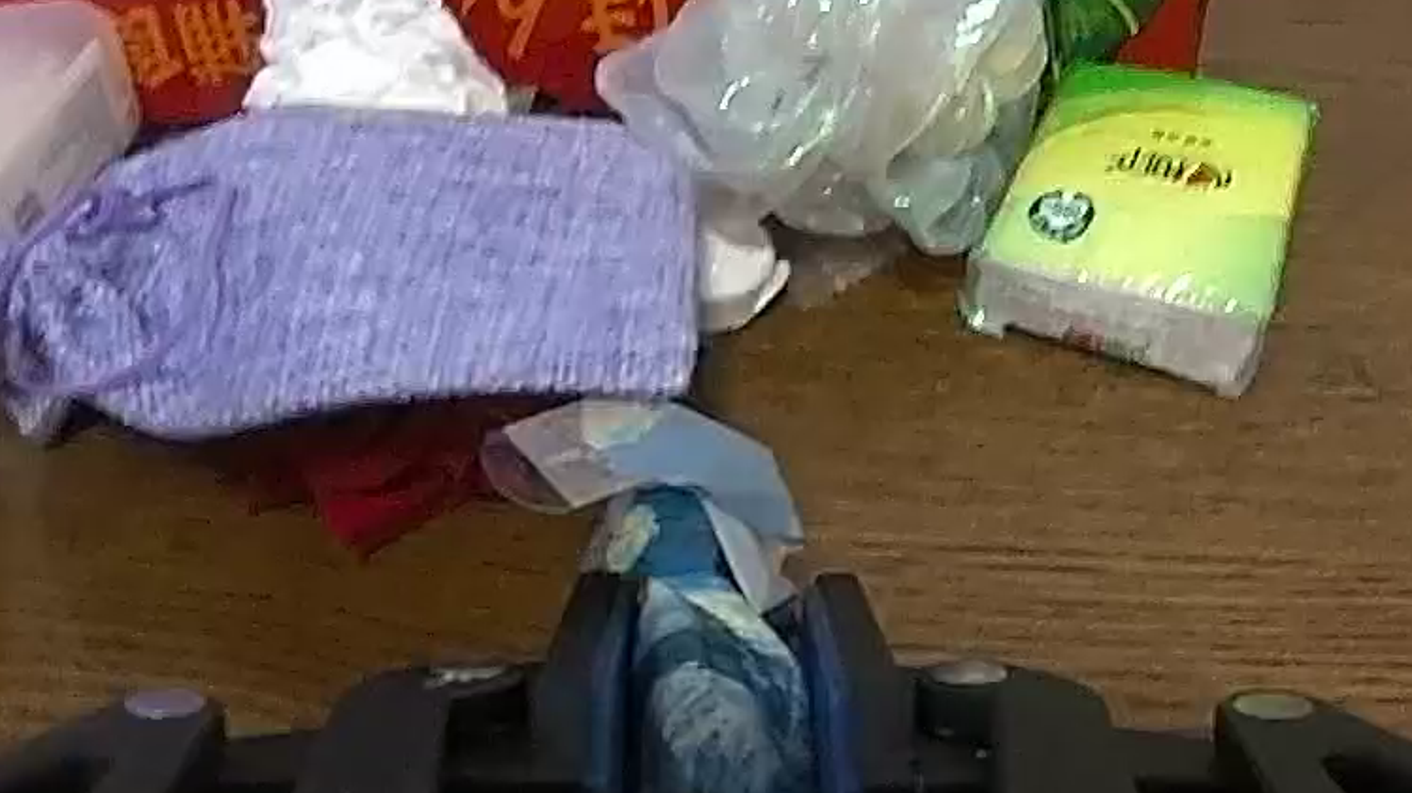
Q1. Would a leftward swipe starting at the green tissue pack, as seen by the camera, head toward the purple knit pouch?
A1. Yes

Q2. Along the image's horizontal, which way should someone push the green tissue pack to move it toward the purple knit pouch, right or left?
A2. Left

